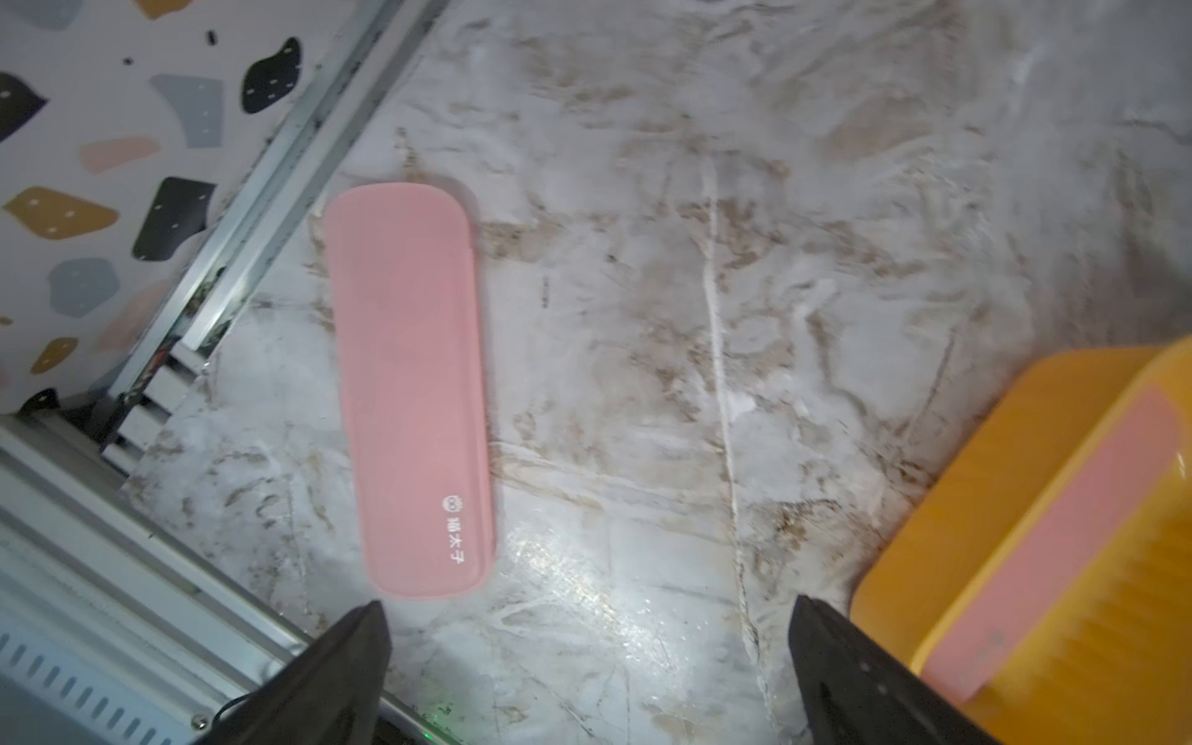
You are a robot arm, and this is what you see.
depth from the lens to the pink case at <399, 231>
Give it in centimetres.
Around 21.9 centimetres.
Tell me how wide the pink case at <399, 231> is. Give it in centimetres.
About 7.7 centimetres.
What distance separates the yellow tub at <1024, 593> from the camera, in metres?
0.251 metres or so.
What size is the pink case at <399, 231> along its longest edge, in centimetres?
Around 21.6 centimetres long.
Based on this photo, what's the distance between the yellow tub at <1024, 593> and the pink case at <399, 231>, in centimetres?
I'd say 41.2 centimetres.
